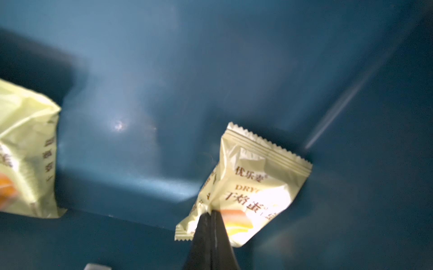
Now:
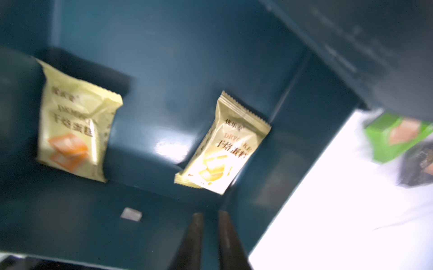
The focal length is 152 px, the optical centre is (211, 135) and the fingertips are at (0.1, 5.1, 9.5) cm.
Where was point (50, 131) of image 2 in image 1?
out of view
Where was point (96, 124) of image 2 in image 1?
[14, 145]
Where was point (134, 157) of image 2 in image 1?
[102, 183]
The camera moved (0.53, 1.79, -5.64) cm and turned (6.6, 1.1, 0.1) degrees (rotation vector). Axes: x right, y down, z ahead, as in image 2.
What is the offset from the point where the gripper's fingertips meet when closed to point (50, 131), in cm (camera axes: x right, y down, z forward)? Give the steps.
Match in image 1: out of view, so can't triangulate
Estimated depth ≈ 11.8 cm
Right of the camera = (x − centre x) × depth ÷ focal length = (50 − 211) × 11.8 ÷ 152 = -12.5 cm
Down from the camera = (y − centre y) × depth ÷ focal length = (131 − 135) × 11.8 ÷ 152 = -0.3 cm
Offset = (right, down, depth) − fingertips = (-12.5, -0.3, 11.8) − (0.1, 5.1, 9.5) = (-12.6, -5.4, 2.3) cm
Between the fingers? no
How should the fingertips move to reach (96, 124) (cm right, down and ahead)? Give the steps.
Match in image 1: (14, 145)
Lens distortion: small
With the camera's turn undone = (14, 145) rotated by (-6.6, -1.1, -0.1) degrees = (3, 164)
Shift in x = 3 − 96 = -93 px
Pixels from centre = 3 − 211 = -208 px
Depth = (focal length × move right − pixels from centre × move ahead) ÷ shift = (152 × 0.53 − (-208) × (-5.64)) ÷ (-93) = (80.56 − 1173.12) ÷ (-93) = -1092.56 ÷ (-93) = 11.7 cm
Right of the camera = (x − centre x) × depth ÷ focal length = (96 − 211) × 11.7 ÷ 152 = -8.9 cm
Down from the camera = (y − centre y) × depth ÷ focal length = (124 − 135) × 11.7 ÷ 152 = -0.8 cm
Offset = (right, down, depth) − fingertips = (-8.9, -0.8, 11.7) − (0.1, 5.1, 9.5) = (-9.0, -5.9, 2.2) cm
Between the fingers? no
